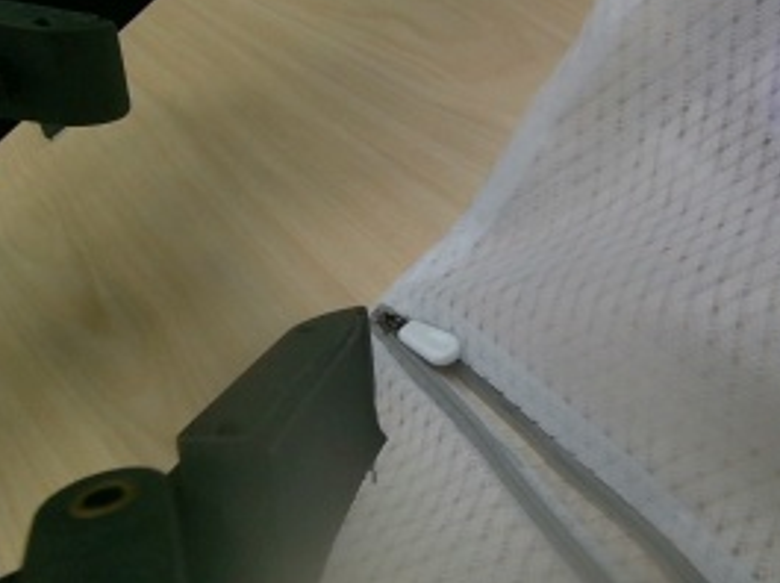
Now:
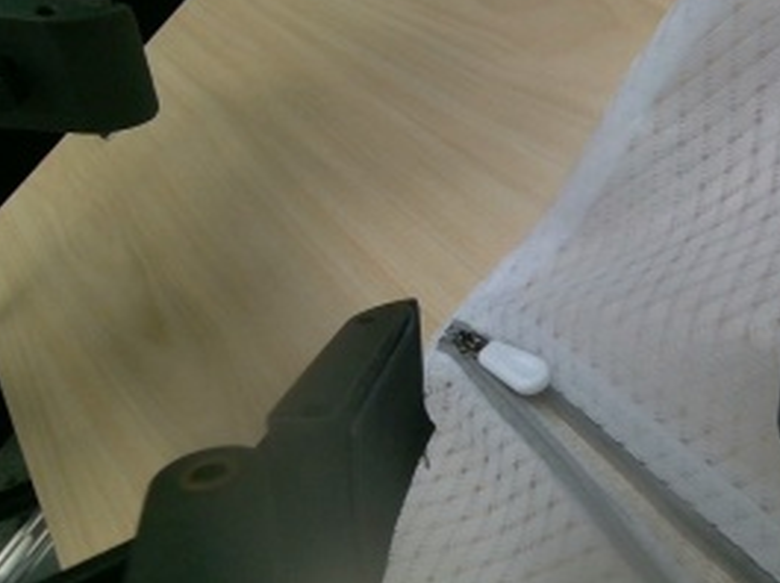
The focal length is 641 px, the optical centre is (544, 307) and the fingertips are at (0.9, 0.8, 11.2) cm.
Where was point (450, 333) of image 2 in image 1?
[376, 315]
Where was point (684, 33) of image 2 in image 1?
[581, 66]
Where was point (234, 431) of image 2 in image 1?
[172, 411]
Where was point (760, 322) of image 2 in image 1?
[646, 311]
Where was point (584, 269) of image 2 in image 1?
[494, 261]
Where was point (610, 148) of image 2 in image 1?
[519, 159]
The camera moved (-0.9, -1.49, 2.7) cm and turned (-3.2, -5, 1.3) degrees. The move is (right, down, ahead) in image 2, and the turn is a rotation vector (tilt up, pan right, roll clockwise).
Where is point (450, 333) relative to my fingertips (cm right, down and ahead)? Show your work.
Same point in image 1: (376, 315)
Lens distortion: small
Without the rotation = (376, 315) rotated by (3.2, 5, -1.3) degrees = (434, 282)
Parallax in y = 282 - 333 = -51 px
Pixels from centre = 282 - 307 = -25 px
Depth = (focal length * move down - pixels from centre * move ahead) / parallax = (641 * (-1.49) - (-25) * 2.7) / (-51) = (-955.09 - (-67.5)) / (-51) = -887.59 / (-51) = 17.4 cm
Right of the camera = (x - centre x) * depth / focal length = (450 - 544) * 17.4 / 641 = -2.6 cm
Down from the camera = (y - centre y) * depth / focal length = (333 - 307) * 17.4 / 641 = 0.7 cm
Offset = (right, down, depth) - fingertips = (-2.6, 0.7, 17.4) - (0.9, 0.8, 11.2) = (-3.5, -0.1, 6.2) cm
Between the fingers? no
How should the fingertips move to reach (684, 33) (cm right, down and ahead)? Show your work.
Same point in image 1: (581, 66)
Lens distortion: small
Without the rotation = (581, 66) rotated by (3.2, 5, -1.3) degrees = (633, 20)
Parallax in x = 633 - 684 = -51 px
Pixels from centre = 633 - 544 = 89 px
Depth = (focal length * move right - pixels from centre * move ahead) / parallax = (641 * (-0.9) - 89 * 2.7) / (-51) = (-576.9 - 240.3) / (-51) = -817.2 / (-51) = 16.0 cm
Right of the camera = (x - centre x) * depth / focal length = (684 - 544) * 16.0 / 641 = 3.5 cm
Down from the camera = (y - centre y) * depth / focal length = (33 - 307) * 16.0 / 641 = -6.8 cm
Offset = (right, down, depth) - fingertips = (3.5, -6.8, 16.0) - (0.9, 0.8, 11.2) = (2.6, -7.6, 4.8) cm
Between the fingers? no
